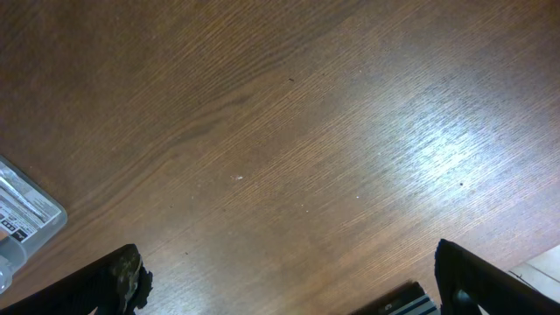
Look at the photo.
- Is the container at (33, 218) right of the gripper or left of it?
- Left
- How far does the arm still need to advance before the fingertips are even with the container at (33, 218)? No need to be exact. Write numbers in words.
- Fifteen centimetres
